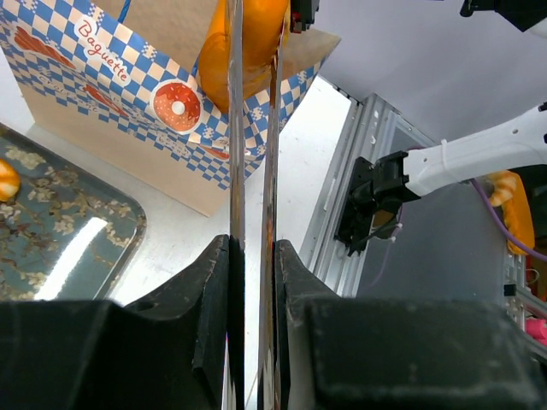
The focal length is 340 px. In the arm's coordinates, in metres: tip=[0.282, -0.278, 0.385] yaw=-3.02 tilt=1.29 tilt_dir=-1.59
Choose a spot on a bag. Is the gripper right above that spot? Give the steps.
Bag: pixel (73, 57)
Going straight down, the gripper lands at: (149, 308)
Error right in the picture: about -0.118 m
Error up in the picture: about 0.192 m
Picture right, in the arm's axes = (cos(yaw), sin(yaw)) = (cos(-3.02), sin(-3.02)) = (-0.993, -0.121)
Picture up, in the arm's axes = (-sin(yaw), cos(yaw)) = (0.121, -0.993)
Move = error right * picture right + error up * picture up = -0.118 * (-0.993, -0.121) + 0.192 * (0.121, -0.993) = (0.140, -0.176) m
Target = tip + move = (0.282, -0.278) + (0.140, -0.176) = (0.422, -0.454) m
Distance to move = sqrt(0.140^2 + (-0.176)^2) = 0.225 m
Lined up (within 0.02 m)? 0.225 >= 0.02, so no
